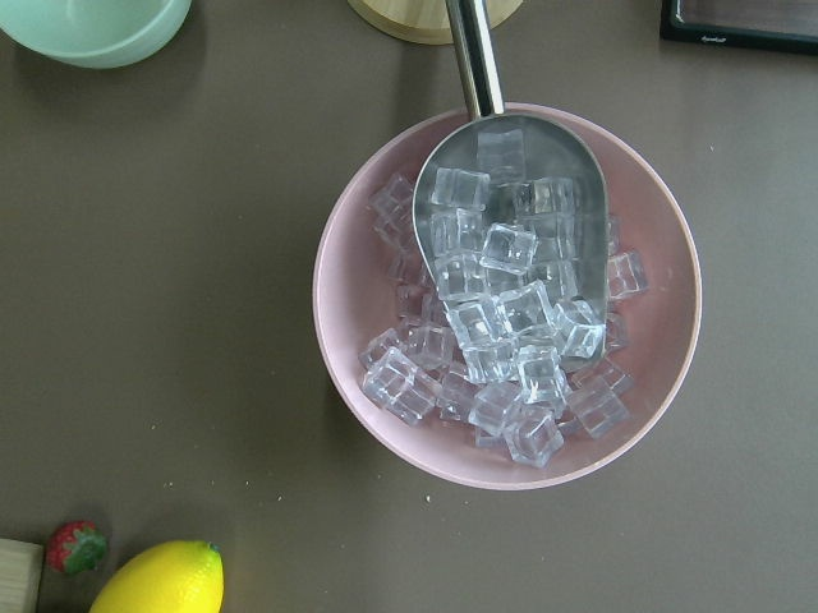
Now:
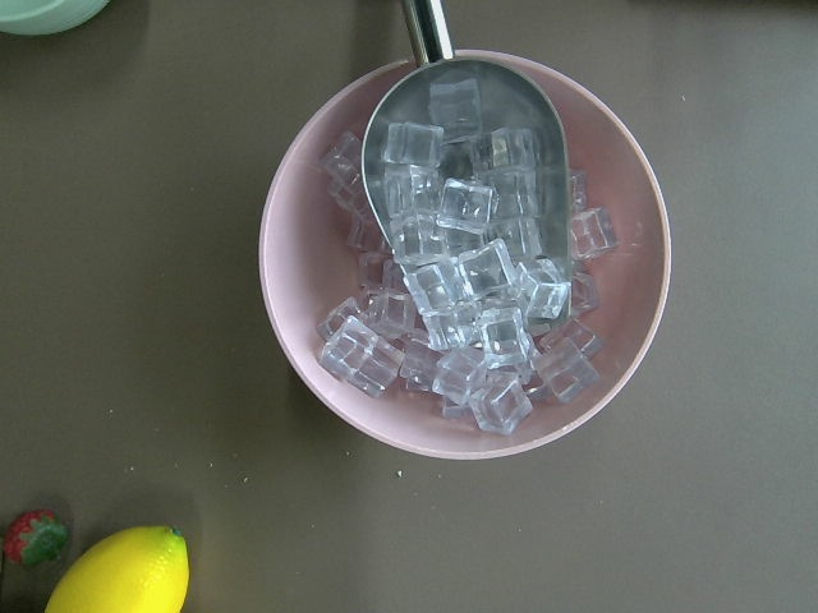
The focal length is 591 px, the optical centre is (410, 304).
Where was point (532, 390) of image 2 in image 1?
[562, 423]
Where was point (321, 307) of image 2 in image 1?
[363, 336]
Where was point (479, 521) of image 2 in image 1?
[504, 548]
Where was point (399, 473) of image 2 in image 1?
[427, 498]
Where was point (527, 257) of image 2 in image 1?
[564, 298]
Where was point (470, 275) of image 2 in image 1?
[510, 313]
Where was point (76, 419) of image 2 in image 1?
[119, 434]
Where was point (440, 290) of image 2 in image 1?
[480, 326]
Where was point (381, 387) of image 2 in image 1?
[418, 416]
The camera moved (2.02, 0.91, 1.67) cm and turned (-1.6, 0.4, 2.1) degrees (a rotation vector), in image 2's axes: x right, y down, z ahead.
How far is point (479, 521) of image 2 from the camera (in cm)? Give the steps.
Match in image 1: (504, 548)
Lens distortion: small
Corrected for the turn = (504, 548) rotated by (1.6, -0.4, -2.1) degrees = (507, 525)
Disparity in x = 507 - 479 = 28 px
Pixels from centre = 507 - 410 = 97 px
Depth = (focal length * move right - pixels from centre * move ahead) / disparity = (591 * 2.02 - 97 * 1.67) / 28 = (1193.82 - 161.99) / 28 = 1031.83 / 28 = 36.9 cm
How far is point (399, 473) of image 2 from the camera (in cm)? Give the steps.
Match in image 1: (427, 498)
Lens distortion: small
Corrected for the turn = (427, 498) rotated by (1.6, -0.4, -2.1) degrees = (429, 479)
Disparity in x = 429 - 399 = 30 px
Pixels from centre = 429 - 410 = 19 px
Depth = (focal length * move right - pixels from centre * move ahead) / disparity = (591 * 2.02 - 19 * 1.67) / 30 = (1193.82 - 31.73) / 30 = 1162.09 / 30 = 38.7 cm
